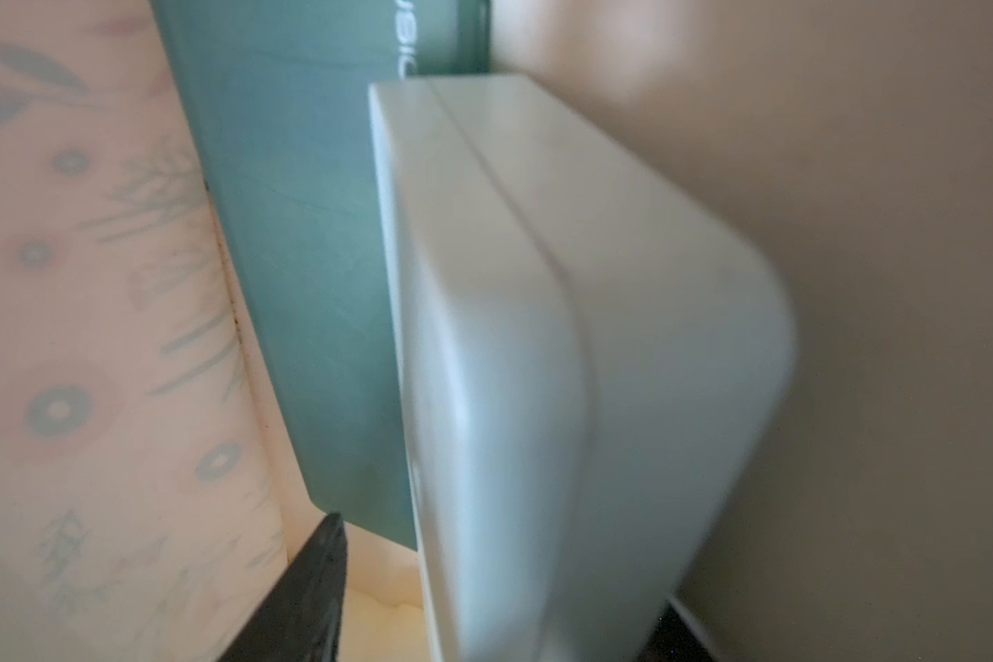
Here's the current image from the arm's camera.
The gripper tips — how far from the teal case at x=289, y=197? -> Looks like 77mm.
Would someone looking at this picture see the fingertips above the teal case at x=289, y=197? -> No.
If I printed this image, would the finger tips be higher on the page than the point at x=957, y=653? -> Yes.
